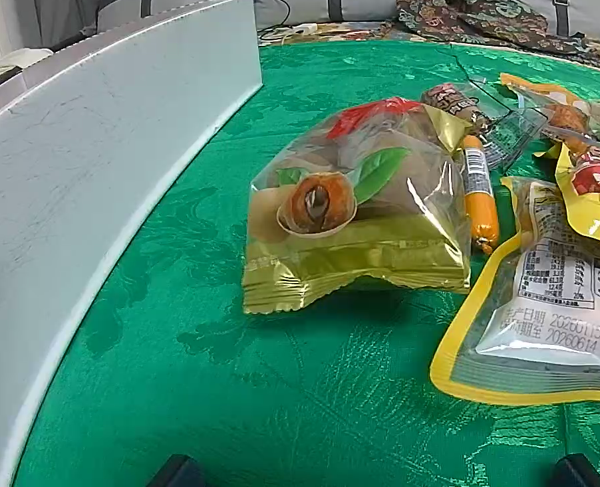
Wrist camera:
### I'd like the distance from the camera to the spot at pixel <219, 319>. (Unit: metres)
roughly 0.158 metres

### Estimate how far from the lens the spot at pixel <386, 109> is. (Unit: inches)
roughly 6.1 inches

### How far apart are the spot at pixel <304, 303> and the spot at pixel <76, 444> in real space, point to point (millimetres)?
roughly 100 millimetres

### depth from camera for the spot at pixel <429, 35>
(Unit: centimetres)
roughly 88.3 centimetres

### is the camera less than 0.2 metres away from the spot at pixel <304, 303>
yes

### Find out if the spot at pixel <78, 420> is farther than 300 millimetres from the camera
no

